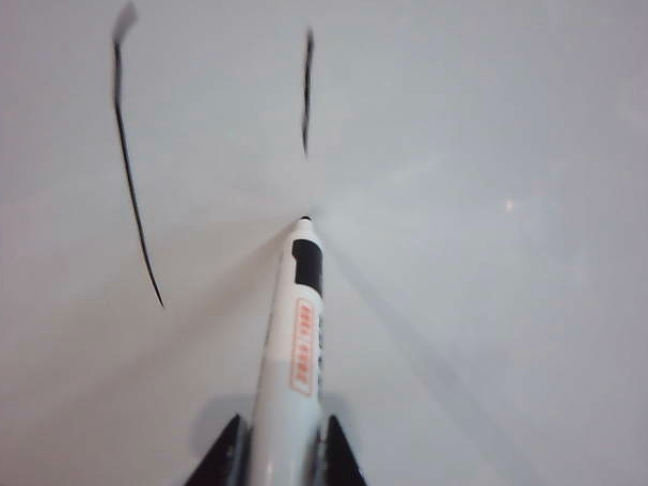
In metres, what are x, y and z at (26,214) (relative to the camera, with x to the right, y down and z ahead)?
(-0.145, -0.014, 0.240)

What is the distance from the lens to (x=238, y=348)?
23.1cm

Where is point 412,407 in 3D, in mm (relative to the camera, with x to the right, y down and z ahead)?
(38, 71, 209)

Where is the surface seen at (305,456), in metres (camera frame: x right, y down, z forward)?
(-0.003, 0.038, 0.088)

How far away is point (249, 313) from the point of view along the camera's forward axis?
22.0 centimetres

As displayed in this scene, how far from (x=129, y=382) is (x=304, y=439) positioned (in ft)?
0.663

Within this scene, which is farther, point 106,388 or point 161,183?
point 106,388

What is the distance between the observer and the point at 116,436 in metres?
0.287

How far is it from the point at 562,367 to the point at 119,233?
7.75 inches

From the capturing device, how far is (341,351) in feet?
0.687

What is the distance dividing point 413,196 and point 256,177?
63 millimetres

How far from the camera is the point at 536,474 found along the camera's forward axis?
0.208 m

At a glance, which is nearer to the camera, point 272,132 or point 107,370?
point 272,132

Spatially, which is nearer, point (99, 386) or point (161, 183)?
point (161, 183)

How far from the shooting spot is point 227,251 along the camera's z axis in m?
0.211

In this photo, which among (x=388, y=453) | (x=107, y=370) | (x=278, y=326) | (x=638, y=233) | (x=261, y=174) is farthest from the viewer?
(x=107, y=370)

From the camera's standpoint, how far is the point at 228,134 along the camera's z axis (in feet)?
0.625

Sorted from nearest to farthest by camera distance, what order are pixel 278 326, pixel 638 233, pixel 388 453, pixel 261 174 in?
pixel 278 326 < pixel 638 233 < pixel 261 174 < pixel 388 453

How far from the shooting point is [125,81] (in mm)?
196

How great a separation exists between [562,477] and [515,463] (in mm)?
20

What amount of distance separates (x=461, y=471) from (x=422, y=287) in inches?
3.72

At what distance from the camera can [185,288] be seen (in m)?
0.227

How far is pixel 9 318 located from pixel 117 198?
120mm
